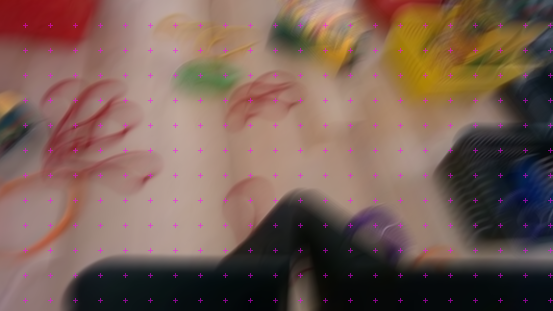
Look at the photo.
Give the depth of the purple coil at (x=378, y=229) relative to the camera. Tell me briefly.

Looks like 25.4 cm.

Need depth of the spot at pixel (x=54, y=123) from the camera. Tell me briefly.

Roughly 23.9 cm from the viewpoint.

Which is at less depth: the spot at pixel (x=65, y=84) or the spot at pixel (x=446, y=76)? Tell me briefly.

The nearer one is the spot at pixel (x=65, y=84).

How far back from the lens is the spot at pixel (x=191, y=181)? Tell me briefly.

Depth: 24.0 cm.

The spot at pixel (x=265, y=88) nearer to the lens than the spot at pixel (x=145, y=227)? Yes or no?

No

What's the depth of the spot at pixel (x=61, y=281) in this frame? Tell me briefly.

That's 18.6 cm.

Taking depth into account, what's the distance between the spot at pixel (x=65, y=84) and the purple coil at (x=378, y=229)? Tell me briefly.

About 31.9 cm, straight-line.

